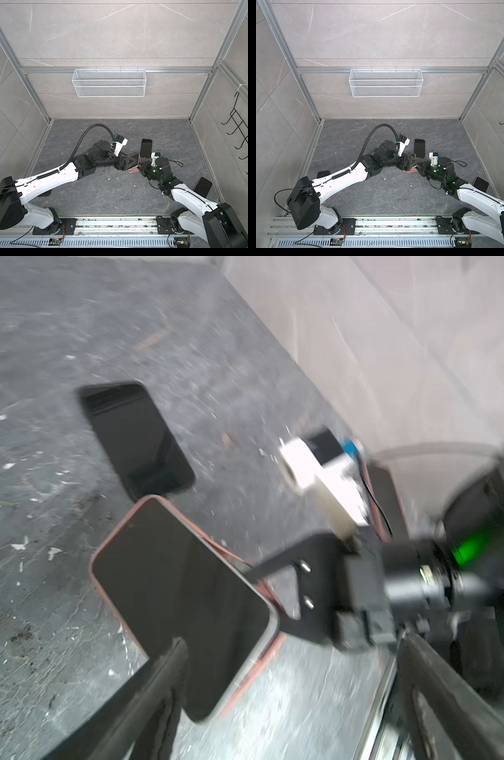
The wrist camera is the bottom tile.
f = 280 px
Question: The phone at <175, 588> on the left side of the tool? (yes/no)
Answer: yes

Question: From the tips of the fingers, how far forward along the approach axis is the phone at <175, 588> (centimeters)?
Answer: 7.2 centimeters

